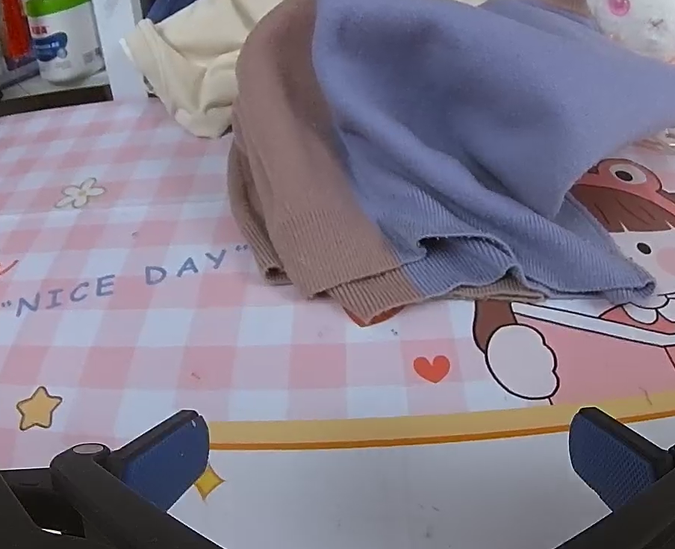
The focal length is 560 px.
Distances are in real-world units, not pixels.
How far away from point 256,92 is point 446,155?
4.38 inches

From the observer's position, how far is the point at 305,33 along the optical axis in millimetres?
287

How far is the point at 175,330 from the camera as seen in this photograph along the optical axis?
0.271m

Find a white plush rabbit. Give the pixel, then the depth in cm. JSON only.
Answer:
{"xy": [658, 11], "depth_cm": 33.6}

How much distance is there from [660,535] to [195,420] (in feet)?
0.350

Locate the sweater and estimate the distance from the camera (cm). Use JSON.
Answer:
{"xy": [427, 131], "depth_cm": 29.2}

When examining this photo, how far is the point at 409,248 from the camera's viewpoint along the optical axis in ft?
0.936

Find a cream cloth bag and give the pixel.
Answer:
(255,19)

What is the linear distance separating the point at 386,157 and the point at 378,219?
1.36 inches

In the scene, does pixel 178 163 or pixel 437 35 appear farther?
pixel 178 163

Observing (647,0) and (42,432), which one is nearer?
(42,432)

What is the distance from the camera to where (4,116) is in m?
0.499

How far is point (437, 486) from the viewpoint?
203mm

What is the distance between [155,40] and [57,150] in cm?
12.4

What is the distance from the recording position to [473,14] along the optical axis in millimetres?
261

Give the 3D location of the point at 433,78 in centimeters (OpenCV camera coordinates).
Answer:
(4.9, -10.3, 27.8)

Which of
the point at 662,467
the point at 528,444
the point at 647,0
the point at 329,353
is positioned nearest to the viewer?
the point at 662,467

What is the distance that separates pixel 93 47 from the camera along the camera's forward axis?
1.722ft

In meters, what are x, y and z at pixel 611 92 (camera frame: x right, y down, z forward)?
(0.145, -0.099, 0.262)

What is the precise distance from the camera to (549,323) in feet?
0.864
